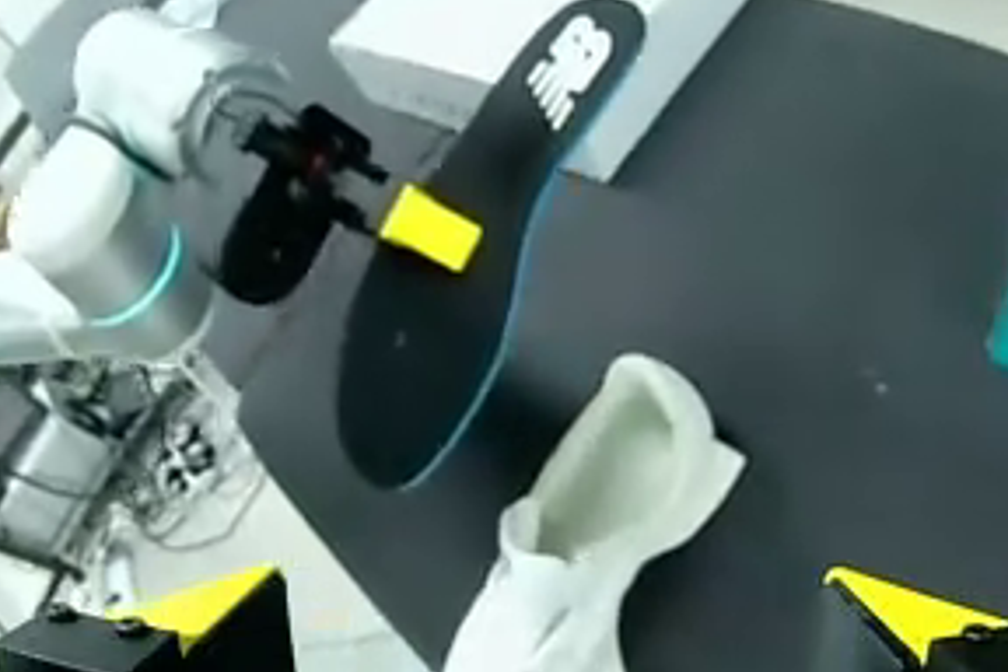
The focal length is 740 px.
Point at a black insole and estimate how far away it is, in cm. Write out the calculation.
Position in the image: (425, 334)
Endpoints: (363, 475), (572, 4)
Apparent size = sqrt((572 - 363)**2 + (475 - 4)**2) = 515 px
Physical size ~ 25.3 cm
Distance from the camera = focal length * physical size / apparent size = 740 * 25.3 / 515 = 36.4 cm
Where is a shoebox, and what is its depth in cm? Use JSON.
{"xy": [432, 40], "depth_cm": 70.9}
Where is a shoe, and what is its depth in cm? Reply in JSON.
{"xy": [642, 474], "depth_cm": 47.6}
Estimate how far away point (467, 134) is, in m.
0.351
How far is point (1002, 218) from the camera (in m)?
0.501
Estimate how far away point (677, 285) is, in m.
0.586
